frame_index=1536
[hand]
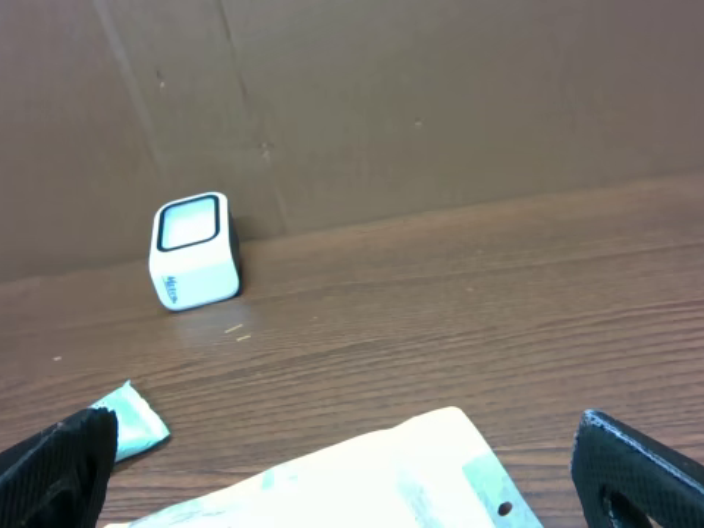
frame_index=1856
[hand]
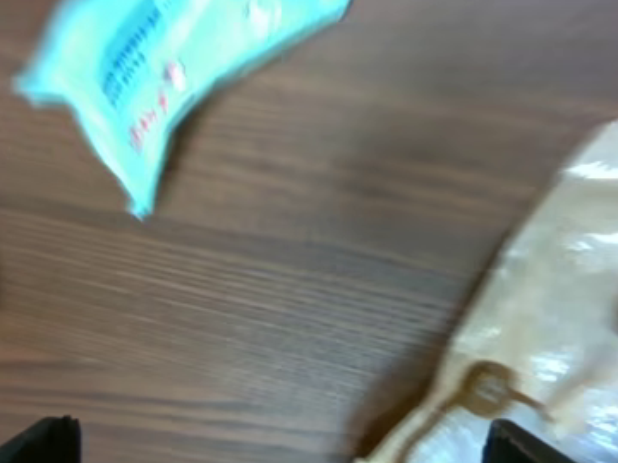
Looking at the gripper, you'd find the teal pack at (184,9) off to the left in this shot.
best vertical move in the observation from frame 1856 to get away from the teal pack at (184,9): down
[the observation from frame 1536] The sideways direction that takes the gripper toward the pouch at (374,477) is right.
